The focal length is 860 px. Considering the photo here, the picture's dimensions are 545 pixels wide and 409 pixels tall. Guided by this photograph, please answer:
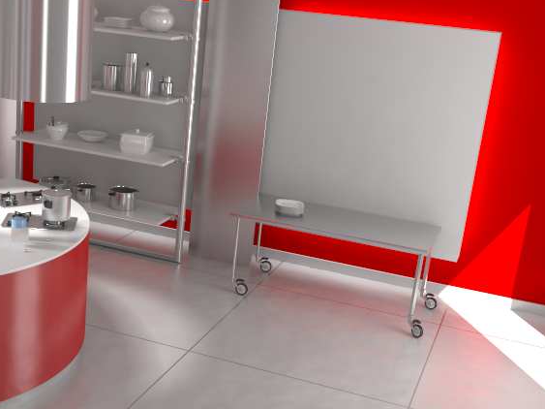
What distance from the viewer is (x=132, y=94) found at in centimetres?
710

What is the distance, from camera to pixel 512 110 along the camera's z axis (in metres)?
6.98

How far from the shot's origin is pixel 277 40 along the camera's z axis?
23.4 feet

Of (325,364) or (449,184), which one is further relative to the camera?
(449,184)

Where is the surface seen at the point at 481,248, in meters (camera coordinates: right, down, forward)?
(1.72, 0.37, 7.29)

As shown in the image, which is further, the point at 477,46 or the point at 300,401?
the point at 477,46

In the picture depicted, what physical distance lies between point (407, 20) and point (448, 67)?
59cm

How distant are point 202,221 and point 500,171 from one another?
2527 mm

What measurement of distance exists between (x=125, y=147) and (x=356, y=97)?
1.97 m

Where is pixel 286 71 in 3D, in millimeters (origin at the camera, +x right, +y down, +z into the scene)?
(105, -1091, 7155)

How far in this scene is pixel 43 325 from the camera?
483cm

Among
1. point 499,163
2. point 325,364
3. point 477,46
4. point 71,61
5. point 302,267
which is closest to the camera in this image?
point 71,61

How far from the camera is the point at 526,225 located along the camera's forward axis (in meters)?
7.14

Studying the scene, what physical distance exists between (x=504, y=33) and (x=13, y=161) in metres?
4.73

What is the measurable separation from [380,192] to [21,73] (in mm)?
3239

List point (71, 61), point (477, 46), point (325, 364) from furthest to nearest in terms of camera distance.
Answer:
point (477, 46) > point (325, 364) > point (71, 61)

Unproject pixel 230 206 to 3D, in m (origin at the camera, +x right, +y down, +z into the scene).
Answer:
(-0.36, 0.02, 7.50)

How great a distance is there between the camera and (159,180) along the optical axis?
25.4 feet

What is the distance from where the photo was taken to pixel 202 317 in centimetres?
640

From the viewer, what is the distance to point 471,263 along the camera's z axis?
24.1 ft

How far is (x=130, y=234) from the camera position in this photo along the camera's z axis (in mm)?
8116

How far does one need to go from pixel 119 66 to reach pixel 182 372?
9.46 feet
